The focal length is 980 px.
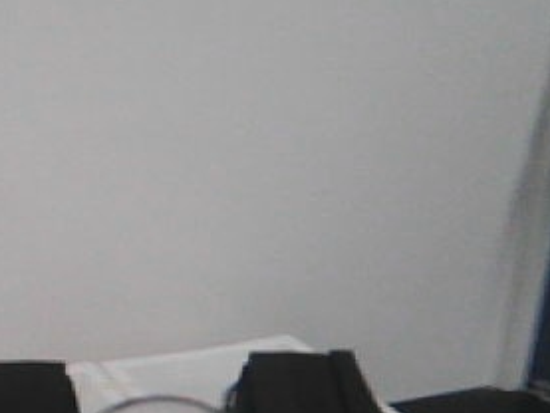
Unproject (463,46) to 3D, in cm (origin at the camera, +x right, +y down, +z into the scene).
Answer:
(14.7, -12.7, 80.0)

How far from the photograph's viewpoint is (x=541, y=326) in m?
0.935

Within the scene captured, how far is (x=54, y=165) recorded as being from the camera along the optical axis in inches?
25.30

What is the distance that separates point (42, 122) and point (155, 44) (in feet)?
0.309

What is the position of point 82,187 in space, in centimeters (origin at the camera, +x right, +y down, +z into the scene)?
(-13.2, -1.2, 65.8)

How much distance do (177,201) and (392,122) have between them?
0.192 meters

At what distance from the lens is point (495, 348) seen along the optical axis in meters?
0.926

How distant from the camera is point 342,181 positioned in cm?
77.7

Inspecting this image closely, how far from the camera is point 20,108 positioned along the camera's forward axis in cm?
61.8

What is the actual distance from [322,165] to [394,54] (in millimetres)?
102

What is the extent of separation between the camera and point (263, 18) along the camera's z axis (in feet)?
2.284

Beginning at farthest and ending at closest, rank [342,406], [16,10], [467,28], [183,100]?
[467,28] → [183,100] → [16,10] → [342,406]

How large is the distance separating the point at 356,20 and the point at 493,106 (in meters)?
0.162

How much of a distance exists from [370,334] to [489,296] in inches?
5.03

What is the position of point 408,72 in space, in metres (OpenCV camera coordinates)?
(0.101, -0.104, 0.779)

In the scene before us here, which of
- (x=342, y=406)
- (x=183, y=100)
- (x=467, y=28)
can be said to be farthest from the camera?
(x=467, y=28)

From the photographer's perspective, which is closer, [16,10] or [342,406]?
[342,406]

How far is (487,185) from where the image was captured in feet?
2.819

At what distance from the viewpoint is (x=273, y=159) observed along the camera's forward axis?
0.735 metres

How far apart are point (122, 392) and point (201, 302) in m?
0.129

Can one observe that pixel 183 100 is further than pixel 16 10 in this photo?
Yes

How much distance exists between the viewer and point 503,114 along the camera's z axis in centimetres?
84.5
